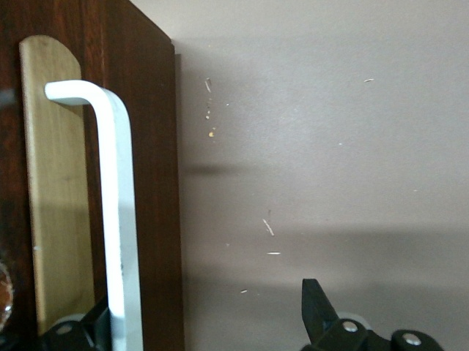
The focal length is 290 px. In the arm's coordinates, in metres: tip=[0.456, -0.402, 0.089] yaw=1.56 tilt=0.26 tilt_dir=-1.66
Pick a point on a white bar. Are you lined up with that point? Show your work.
White bar: pixel (121, 220)
Where the gripper would land: (253, 238)
Gap right in the image: about -0.026 m
Gap up in the image: about 0.048 m
Image right, in the arm's axes = (cos(yaw), sin(yaw)) = (cos(1.56), sin(1.56)) = (0.011, 1.000)
Image up, in the arm's axes = (-sin(yaw), cos(yaw)) = (-1.000, 0.011)
Move = gap right * image right + gap up * image up = -0.026 * (0.011, 1.000) + 0.048 * (-1.000, 0.011) = (-0.048, -0.025) m
Goal = tip + move = (0.456, -0.402) + (-0.048, -0.025) = (0.408, -0.427) m
Distance to move = sqrt((-0.048)^2 + (-0.025)^2) = 0.054 m
Lined up (within 0.02 m)? 0.054 >= 0.02, so no
